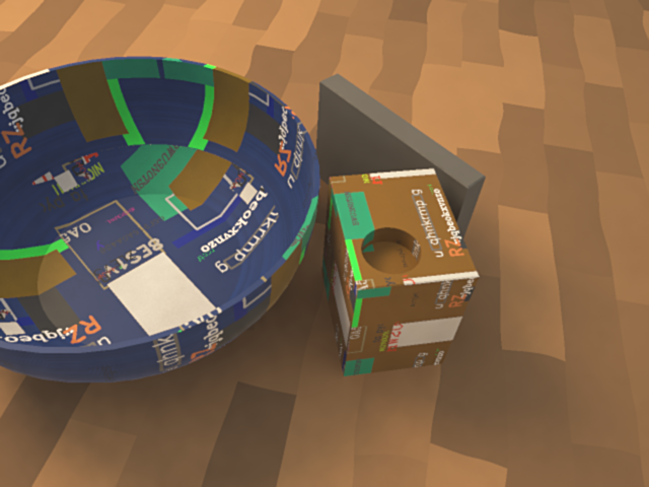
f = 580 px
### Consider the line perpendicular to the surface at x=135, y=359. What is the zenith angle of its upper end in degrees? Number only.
86

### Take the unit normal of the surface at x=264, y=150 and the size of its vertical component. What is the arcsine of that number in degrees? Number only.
24

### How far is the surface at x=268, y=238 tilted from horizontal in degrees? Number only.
45

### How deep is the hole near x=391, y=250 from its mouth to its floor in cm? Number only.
1.0

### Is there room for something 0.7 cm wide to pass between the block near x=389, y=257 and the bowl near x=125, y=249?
No

